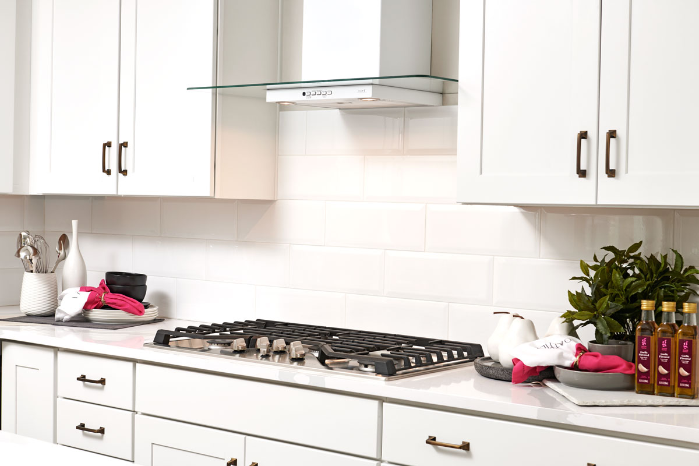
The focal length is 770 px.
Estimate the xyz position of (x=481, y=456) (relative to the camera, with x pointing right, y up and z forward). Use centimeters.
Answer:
(33, -56, 194)

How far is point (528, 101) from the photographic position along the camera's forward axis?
7.05 feet

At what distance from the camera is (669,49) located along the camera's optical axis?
1944mm

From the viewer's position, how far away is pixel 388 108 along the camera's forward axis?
9.25 ft

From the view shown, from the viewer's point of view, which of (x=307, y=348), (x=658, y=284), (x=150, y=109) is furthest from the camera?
(x=150, y=109)

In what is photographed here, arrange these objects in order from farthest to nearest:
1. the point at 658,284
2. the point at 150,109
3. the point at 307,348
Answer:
the point at 150,109 → the point at 307,348 → the point at 658,284

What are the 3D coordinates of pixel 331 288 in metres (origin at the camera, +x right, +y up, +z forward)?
(-0.07, -0.21, 2.96)

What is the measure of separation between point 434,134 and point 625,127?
83cm

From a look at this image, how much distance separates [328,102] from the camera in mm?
2617

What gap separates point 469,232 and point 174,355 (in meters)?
1.07

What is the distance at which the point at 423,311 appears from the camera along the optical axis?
2.75 metres

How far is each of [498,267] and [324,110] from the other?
920 mm

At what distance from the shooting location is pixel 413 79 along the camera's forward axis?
8.23 ft

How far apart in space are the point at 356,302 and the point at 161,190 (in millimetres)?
855

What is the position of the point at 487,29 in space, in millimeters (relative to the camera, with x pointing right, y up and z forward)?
(397, 585, 2225)

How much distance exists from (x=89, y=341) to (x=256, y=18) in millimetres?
1353

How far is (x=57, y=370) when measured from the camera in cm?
277

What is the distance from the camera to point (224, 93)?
2.83 metres

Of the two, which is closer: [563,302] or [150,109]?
[563,302]

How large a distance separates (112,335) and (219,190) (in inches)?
26.0

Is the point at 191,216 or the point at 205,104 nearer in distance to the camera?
the point at 205,104

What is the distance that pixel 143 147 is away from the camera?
299 cm

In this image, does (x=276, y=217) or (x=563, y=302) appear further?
(x=276, y=217)
